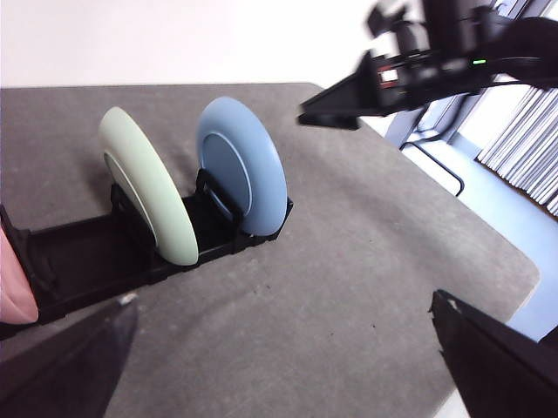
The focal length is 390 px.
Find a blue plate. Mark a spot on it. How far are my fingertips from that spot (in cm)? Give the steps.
Where the fingertips would meet: pixel (288, 304), depth: about 12.3 cm
Blue plate: pixel (237, 151), depth: about 47.6 cm
Ahead = object depth - fingertip depth = 47.6 - 12.3 = 35.3 cm
Right of the fingertips: about -5.9 cm
Down from the fingertips: about -9.9 cm
Total distance = sqrt(ahead^2 + right^2 + down^2) = sqrt(35.3^2 + (-5.9)^2 + (-9.9)^2) = 37.1 cm
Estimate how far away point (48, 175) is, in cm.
56.7
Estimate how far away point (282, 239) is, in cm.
64.9
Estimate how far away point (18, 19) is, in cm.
61.8
